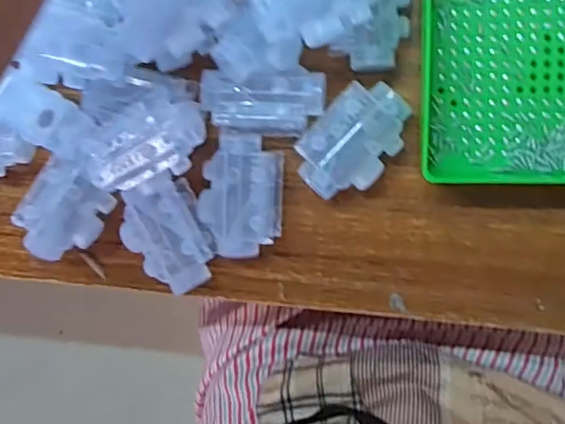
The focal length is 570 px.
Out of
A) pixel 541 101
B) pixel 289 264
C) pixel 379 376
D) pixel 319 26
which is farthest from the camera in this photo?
pixel 379 376

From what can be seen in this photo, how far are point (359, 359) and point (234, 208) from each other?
184 mm

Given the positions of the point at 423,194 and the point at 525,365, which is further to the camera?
the point at 525,365

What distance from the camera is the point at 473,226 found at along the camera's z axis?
1.091 feet

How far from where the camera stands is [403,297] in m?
0.343

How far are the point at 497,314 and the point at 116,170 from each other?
23.3 cm

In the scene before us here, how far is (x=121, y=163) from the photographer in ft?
1.027

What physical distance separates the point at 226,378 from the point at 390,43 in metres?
0.308

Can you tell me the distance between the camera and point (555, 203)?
322 millimetres

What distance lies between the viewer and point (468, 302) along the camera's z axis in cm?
33.9

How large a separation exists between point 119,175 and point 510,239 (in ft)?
0.740

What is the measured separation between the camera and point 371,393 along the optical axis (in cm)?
43.5

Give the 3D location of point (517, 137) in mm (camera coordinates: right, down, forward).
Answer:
(130, -42, 309)

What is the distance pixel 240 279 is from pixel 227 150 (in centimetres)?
8.3

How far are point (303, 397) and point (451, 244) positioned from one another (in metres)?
0.182

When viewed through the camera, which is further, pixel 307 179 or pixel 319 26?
pixel 307 179

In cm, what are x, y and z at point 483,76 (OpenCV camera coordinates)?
(11.2, -7.5, 30.7)

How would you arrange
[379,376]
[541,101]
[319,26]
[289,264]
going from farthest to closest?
[379,376] > [289,264] > [541,101] > [319,26]

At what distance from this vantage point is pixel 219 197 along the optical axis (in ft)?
1.063

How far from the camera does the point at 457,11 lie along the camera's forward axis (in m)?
0.303

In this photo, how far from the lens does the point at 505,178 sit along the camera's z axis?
0.308 meters

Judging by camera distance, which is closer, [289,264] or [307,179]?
[307,179]

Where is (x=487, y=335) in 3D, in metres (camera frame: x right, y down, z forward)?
(0.164, 0.097, 0.466)
